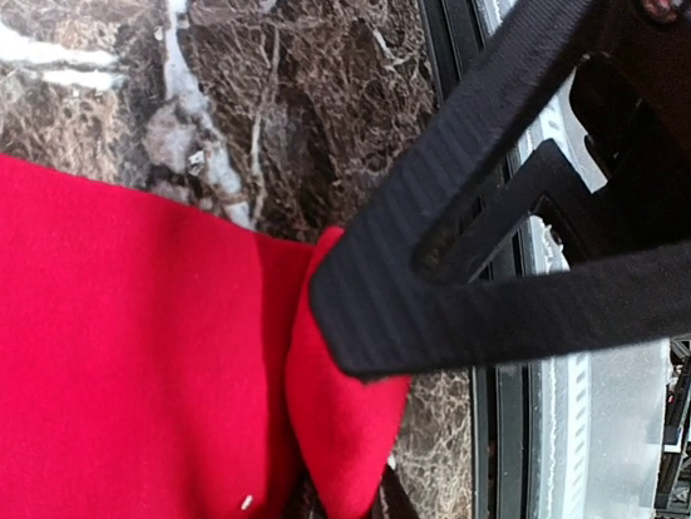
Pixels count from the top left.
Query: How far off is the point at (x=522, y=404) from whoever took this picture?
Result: 16.9 centimetres
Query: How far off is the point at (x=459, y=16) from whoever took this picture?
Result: 16.8 centimetres
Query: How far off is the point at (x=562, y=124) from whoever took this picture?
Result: 22.6 centimetres
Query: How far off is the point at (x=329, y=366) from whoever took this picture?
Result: 7.7 centimetres
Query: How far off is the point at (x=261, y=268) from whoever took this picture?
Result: 9.0 centimetres
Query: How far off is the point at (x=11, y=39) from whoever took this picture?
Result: 6.0 centimetres
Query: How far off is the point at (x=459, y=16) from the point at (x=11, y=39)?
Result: 17.3 centimetres
